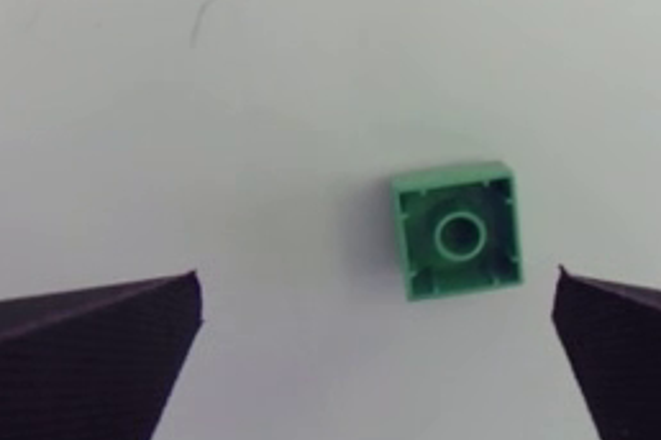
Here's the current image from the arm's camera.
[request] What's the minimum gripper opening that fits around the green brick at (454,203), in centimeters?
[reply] 3.2 cm.
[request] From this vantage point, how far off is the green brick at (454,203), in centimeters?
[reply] 15.6 cm.
